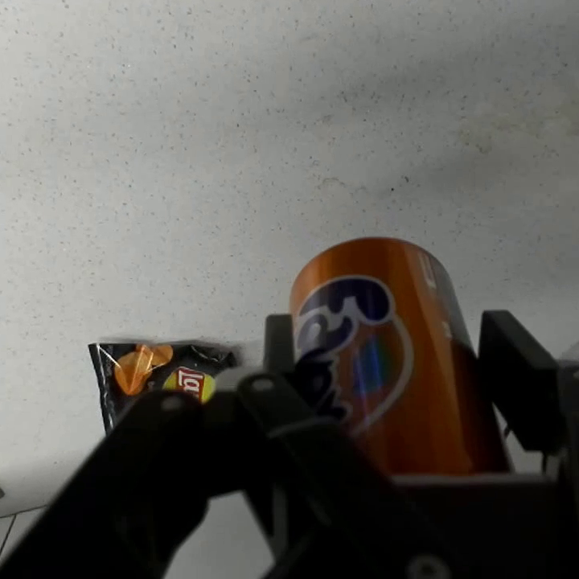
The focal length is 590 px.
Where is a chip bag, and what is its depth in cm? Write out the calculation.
Position in the image: (137, 368)
Opposite edges: (99, 388), (235, 361)
Span in the image = √((235 - 99)² + (388 - 361)²) = 139 px
Actual span ≈ 15.2 cm
Depth = focal length × actual span / span in the image = 590 × 15.2 / 139 = 64.5 cm
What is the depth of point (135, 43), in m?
0.49
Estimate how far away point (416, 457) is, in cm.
12.8
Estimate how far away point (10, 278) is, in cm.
61.3
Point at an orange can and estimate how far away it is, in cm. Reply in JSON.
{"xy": [384, 355], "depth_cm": 14.6}
